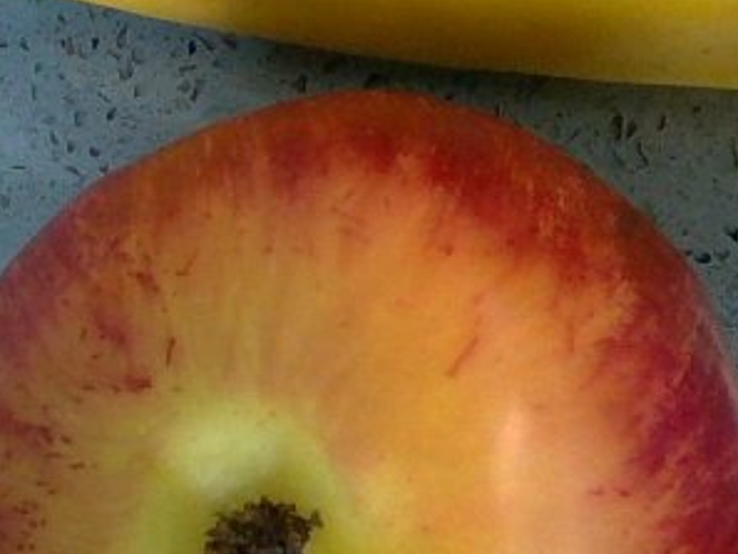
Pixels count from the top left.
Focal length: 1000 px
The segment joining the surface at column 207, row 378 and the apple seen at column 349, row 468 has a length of 0.011 m.
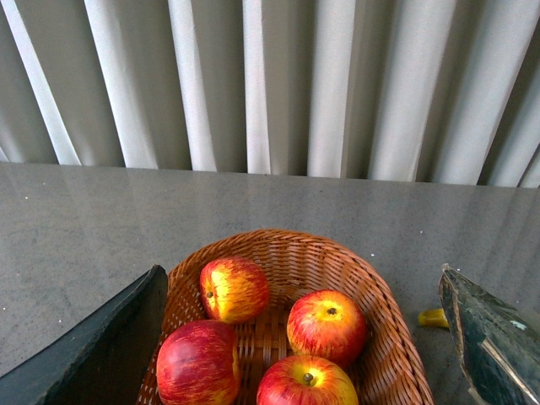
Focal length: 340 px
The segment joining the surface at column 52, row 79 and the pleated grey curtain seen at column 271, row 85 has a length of 0.395 m.
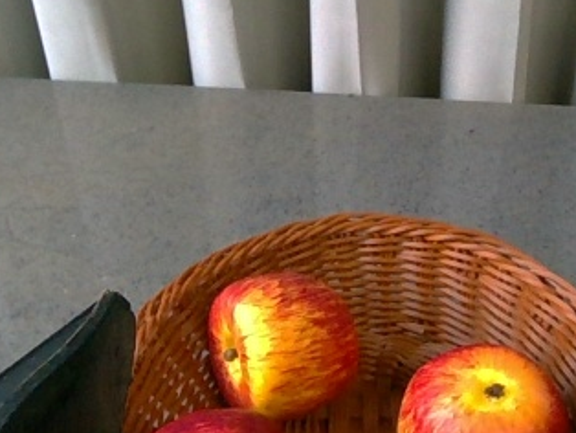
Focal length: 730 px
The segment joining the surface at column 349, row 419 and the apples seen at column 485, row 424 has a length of 0.093 m.
